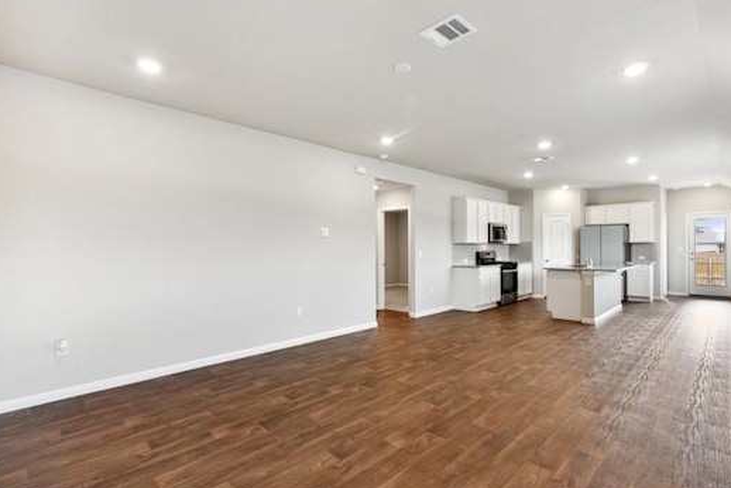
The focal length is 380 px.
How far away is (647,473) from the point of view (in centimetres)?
205

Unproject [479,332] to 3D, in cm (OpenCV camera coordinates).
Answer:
(171, 131, 557)

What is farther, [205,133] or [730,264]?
[730,264]

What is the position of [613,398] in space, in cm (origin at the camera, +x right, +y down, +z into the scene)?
(210, 131, 306)

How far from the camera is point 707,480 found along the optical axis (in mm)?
1956

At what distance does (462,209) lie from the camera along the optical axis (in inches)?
298

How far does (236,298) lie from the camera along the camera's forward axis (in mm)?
4575

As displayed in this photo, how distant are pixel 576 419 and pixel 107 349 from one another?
404 centimetres

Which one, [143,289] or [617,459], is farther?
[143,289]

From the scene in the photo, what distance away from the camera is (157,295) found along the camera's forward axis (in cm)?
401

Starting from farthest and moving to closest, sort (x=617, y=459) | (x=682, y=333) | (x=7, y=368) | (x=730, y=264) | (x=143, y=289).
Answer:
(x=730, y=264), (x=682, y=333), (x=143, y=289), (x=7, y=368), (x=617, y=459)

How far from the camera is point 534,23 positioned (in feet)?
7.56

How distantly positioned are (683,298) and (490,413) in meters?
8.79

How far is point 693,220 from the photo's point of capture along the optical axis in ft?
28.9

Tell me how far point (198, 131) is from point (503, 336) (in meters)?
4.60

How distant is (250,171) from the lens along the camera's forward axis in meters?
4.69

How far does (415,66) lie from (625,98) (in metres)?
2.07

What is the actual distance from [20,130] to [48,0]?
56.4 inches

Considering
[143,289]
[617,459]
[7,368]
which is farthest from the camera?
[143,289]

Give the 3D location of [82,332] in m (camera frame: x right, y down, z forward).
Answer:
(-2.46, 0.77, 3.61)

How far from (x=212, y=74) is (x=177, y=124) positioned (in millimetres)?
1134

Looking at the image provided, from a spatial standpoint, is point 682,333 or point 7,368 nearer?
point 7,368

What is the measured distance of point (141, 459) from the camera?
99.0 inches
